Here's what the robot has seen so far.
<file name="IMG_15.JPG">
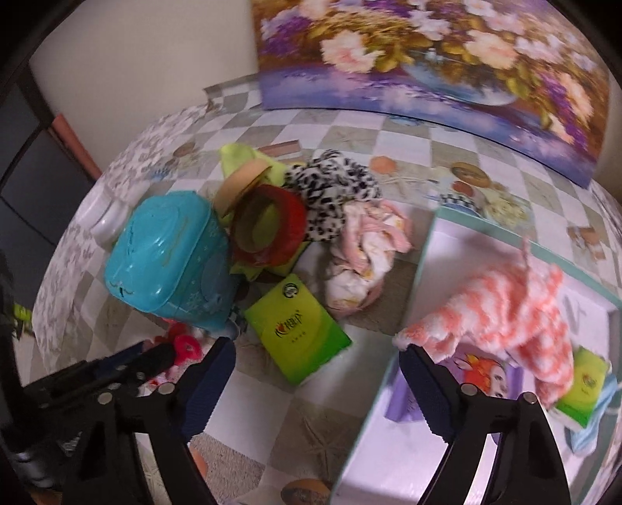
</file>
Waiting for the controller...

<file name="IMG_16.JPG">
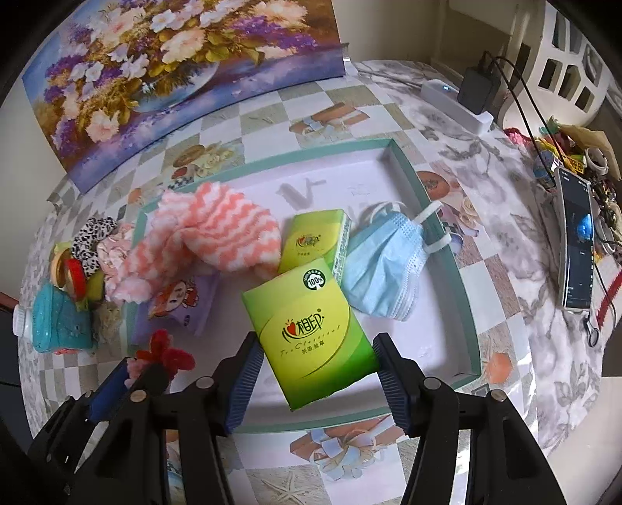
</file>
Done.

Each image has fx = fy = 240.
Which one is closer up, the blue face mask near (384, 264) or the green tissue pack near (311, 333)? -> the green tissue pack
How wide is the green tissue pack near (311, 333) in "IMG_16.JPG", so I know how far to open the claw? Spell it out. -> five centimetres
